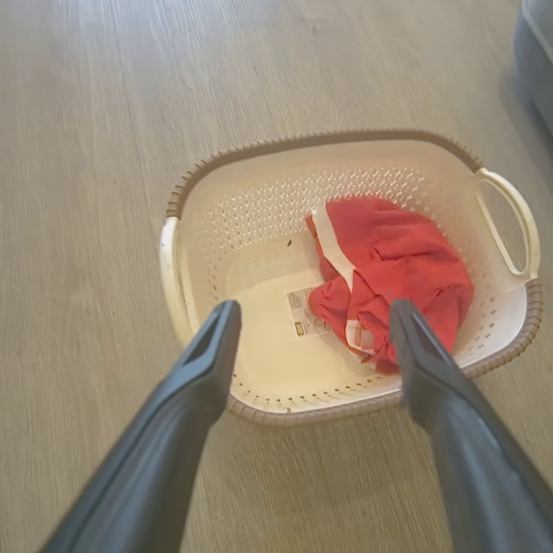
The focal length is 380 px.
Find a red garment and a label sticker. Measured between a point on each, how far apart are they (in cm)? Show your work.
Red garment: at (388, 258), depth ≈ 42.2 cm
Label sticker: at (309, 325), depth ≈ 42.5 cm
Offset across the image ≈ 11.6 cm
Depth offset = 42.5 − 42.2 = 0.3 cm
Total distance = √(offset across the image² + depth offset²) = √(11.6² + 0.3²) = 11.6 cm
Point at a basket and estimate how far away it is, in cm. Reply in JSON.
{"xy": [238, 243], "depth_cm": 42.9}
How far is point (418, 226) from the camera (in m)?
0.417
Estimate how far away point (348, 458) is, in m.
0.389
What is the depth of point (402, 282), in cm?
40.7
